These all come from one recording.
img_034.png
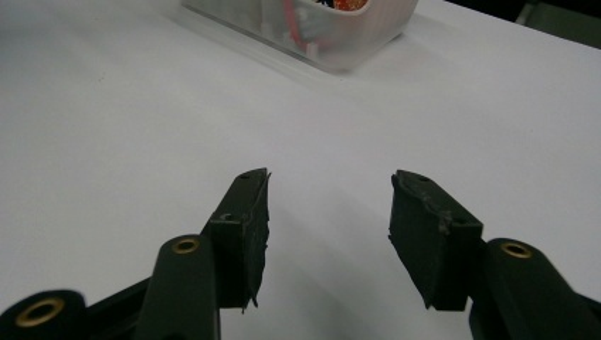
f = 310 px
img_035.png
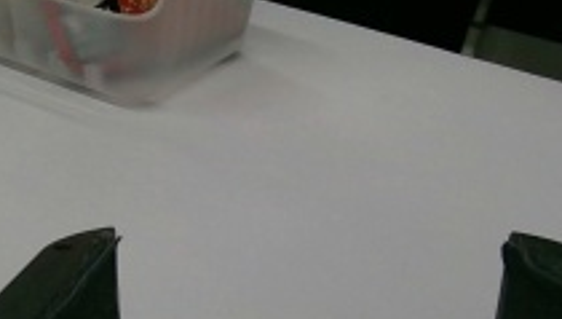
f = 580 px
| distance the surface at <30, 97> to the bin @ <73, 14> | 5.3 cm |
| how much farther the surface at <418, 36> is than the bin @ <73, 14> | 130.9 cm |
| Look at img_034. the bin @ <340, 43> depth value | 23.4 cm |
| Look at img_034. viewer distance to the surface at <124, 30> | 28.3 cm |
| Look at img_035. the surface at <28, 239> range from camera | 21.5 cm |
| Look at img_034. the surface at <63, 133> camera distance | 19.1 cm |
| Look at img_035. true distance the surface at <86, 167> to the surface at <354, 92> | 18.6 cm |
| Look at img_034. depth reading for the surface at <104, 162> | 17.8 cm |
